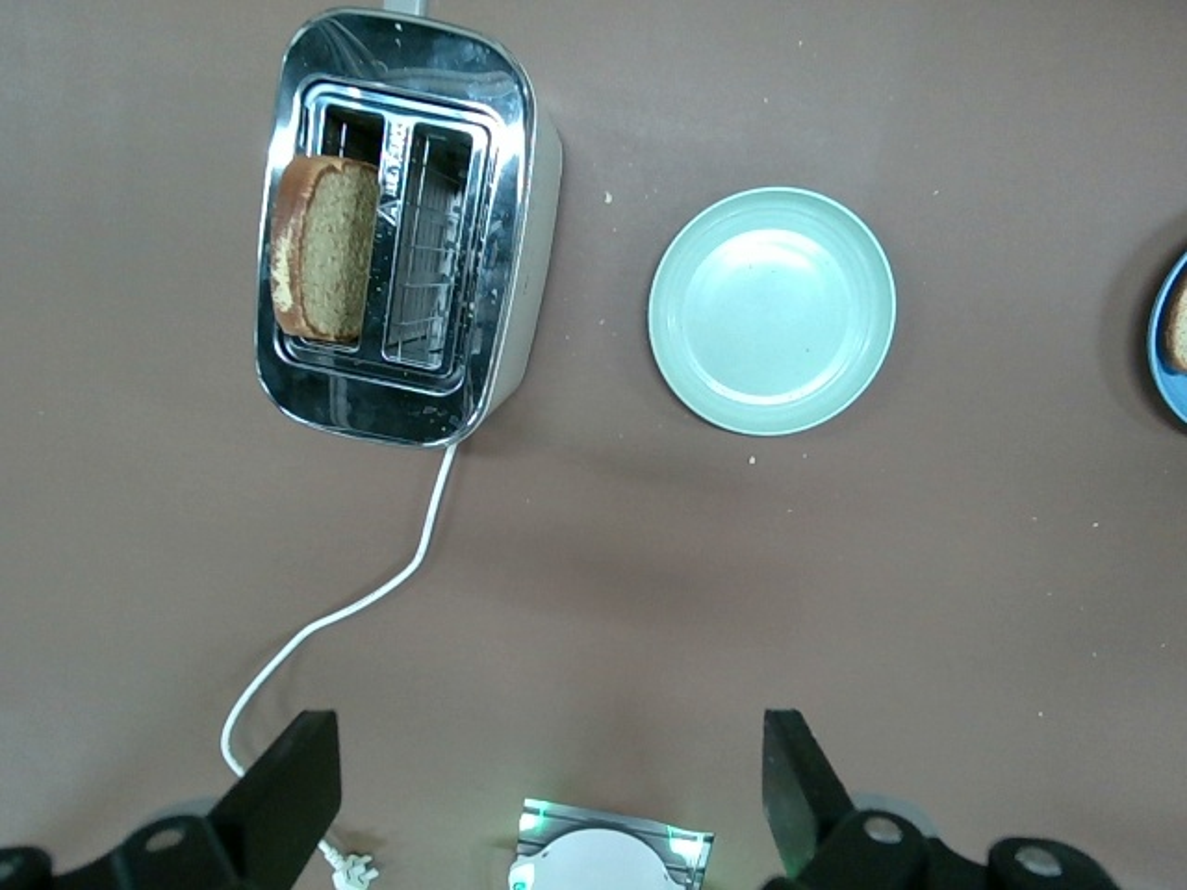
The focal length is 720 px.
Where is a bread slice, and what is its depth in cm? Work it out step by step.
Pixel: (327, 195)
Endpoints: (309, 339), (331, 158)
Size in the image = √((331 - 309)² + (339 - 158)²) = 182 px
Real size ≈ 10.1 cm
Distance = focal length · real size / size in the image = 720 · 10.1 / 182 = 40.0 cm
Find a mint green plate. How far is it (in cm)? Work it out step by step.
Pixel: (772, 292)
Endpoints: (772, 188), (772, 434)
Size in the image = 434 - 188 = 246 px
Real size ≈ 19.8 cm
Distance = focal length · real size / size in the image = 720 · 19.8 / 246 = 58.0 cm
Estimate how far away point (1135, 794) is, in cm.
70.0
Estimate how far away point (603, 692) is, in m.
0.697
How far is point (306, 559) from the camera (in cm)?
67.5
